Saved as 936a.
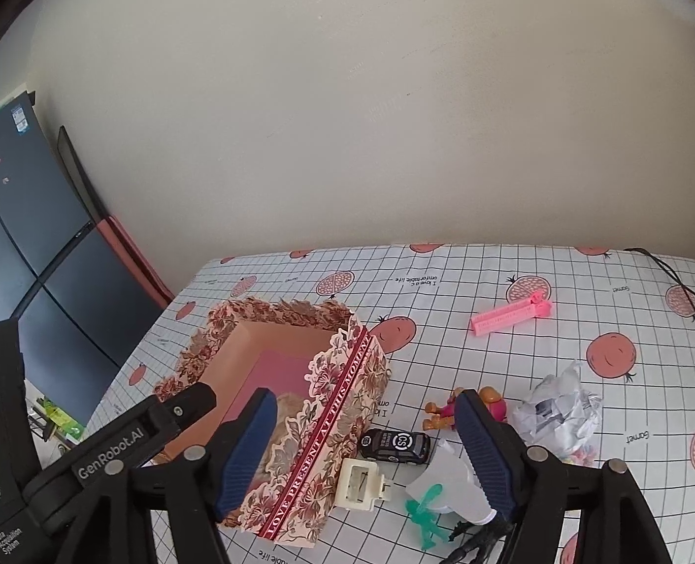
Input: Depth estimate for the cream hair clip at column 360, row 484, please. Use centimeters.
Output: about 23.6cm
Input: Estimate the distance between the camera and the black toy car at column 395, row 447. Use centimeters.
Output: about 25.1cm
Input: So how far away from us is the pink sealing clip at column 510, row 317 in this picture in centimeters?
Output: about 32.1cm
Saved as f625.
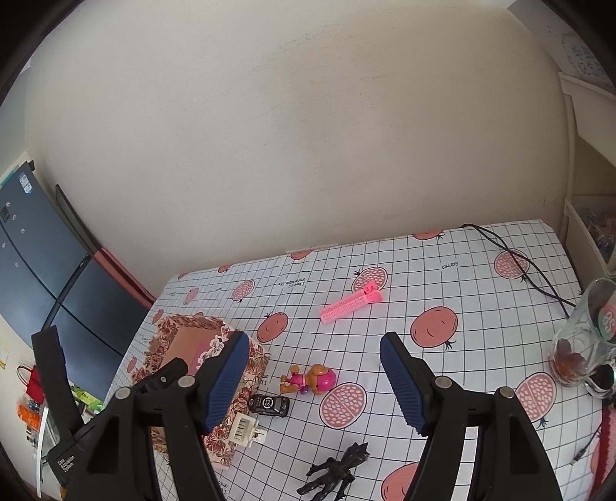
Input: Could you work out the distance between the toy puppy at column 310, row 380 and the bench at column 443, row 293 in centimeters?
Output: about 23.3cm
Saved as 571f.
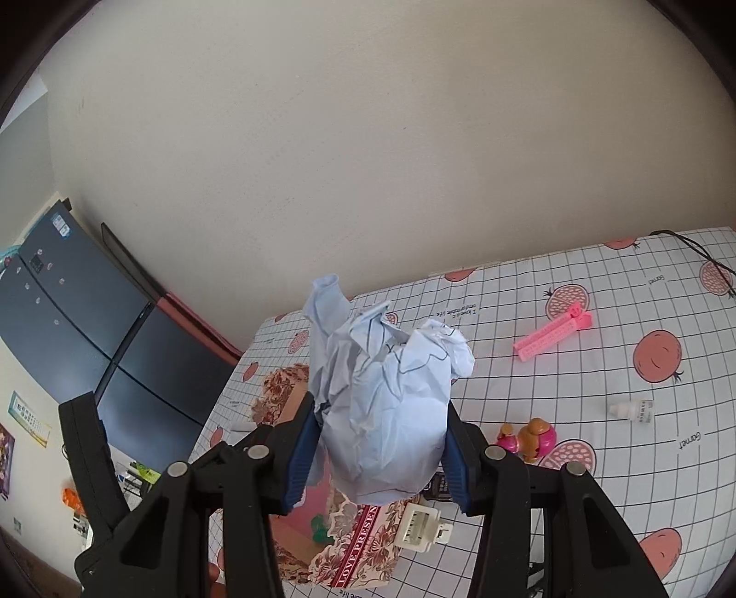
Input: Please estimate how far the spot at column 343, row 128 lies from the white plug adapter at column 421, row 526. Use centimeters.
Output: about 56.9cm
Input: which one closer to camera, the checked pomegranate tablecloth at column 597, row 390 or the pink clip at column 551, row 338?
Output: the checked pomegranate tablecloth
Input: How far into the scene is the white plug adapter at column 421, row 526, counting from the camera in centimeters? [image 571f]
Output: about 22.6cm
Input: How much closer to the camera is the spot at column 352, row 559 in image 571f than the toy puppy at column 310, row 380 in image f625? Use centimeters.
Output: 10.6cm
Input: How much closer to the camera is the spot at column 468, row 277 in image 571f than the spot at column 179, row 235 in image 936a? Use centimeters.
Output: 60.0cm
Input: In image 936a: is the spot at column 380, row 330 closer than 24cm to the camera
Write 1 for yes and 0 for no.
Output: 0
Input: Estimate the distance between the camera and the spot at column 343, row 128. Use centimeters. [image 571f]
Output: about 39.4cm
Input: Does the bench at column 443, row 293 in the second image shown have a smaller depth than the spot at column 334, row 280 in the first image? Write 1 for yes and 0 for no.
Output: 1
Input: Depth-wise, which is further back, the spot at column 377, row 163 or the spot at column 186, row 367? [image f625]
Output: the spot at column 377, row 163
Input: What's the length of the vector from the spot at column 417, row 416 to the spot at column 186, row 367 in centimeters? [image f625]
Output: about 20.4cm
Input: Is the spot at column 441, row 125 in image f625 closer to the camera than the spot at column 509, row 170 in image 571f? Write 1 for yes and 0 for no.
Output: 1
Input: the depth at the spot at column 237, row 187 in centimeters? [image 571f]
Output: about 57.9cm
